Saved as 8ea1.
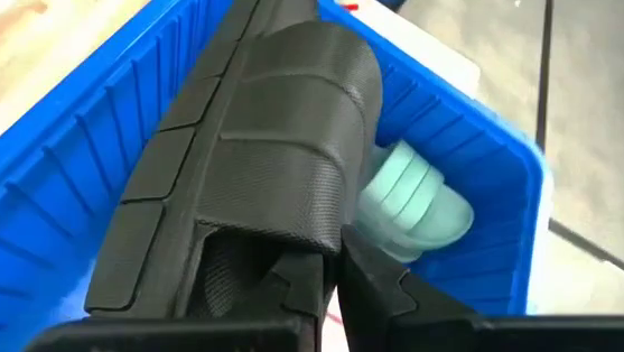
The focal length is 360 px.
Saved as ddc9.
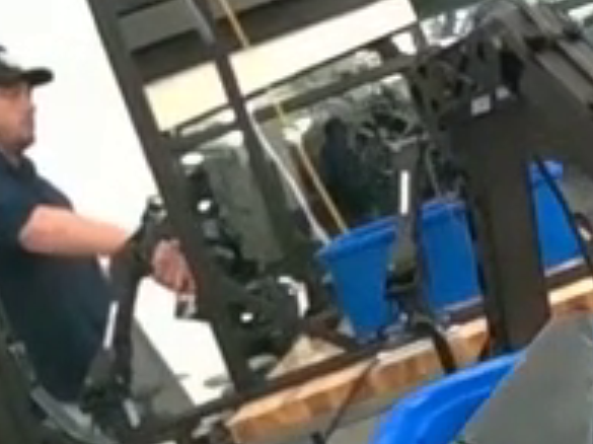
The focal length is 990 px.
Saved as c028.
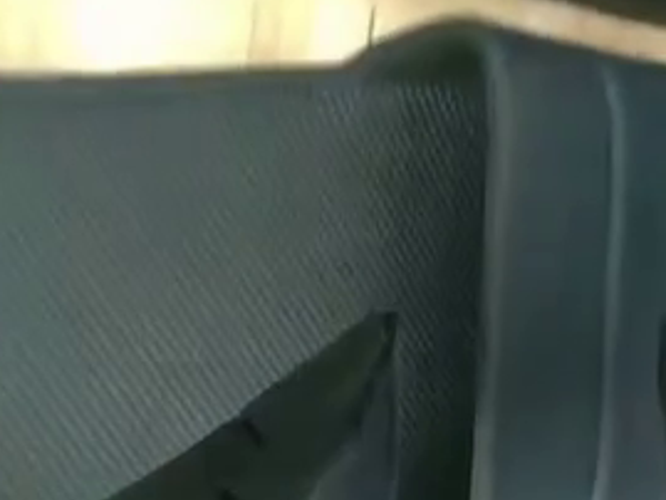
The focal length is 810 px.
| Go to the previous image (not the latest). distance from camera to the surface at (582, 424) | 3.0 inches |
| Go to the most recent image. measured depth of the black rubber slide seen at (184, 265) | 5.2 inches |
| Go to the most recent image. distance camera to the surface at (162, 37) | 6.0 inches |
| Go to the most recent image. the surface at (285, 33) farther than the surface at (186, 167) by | 1.0 inches |
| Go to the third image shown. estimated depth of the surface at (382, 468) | 3.7 inches |
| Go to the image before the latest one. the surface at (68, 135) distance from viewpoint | 155.6 inches |
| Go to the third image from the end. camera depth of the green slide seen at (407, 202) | 16.9 inches |
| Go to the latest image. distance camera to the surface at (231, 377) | 5.2 inches |
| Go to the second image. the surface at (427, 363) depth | 69.8 inches |
